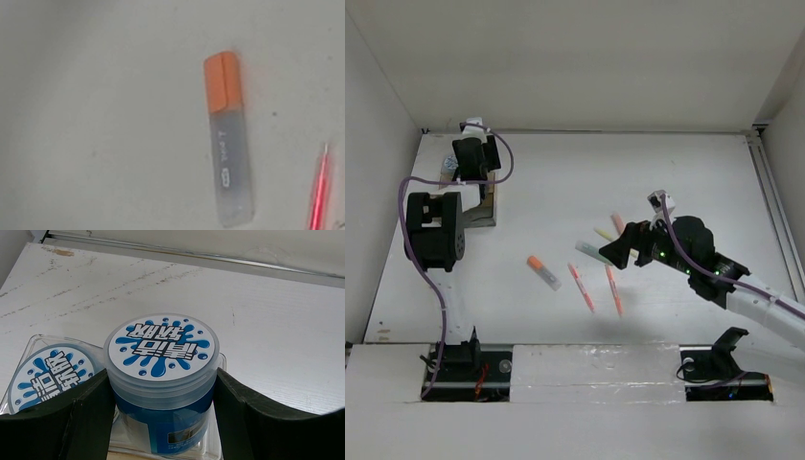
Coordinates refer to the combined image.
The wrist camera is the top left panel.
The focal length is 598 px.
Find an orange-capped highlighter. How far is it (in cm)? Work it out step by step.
Location: (229, 136)
Edges: (221, 53), (237, 224)
Span in the image = sqrt((237 - 221)^2 + (224 - 53)^2) = 172 px
Physical span ≈ 11.6 cm
Distance = focal length * physical span / span in the image = 598 * 11.6 / 172 = 40.3 cm
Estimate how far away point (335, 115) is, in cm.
35.2
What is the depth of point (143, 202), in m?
0.422
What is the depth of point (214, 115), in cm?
39.0
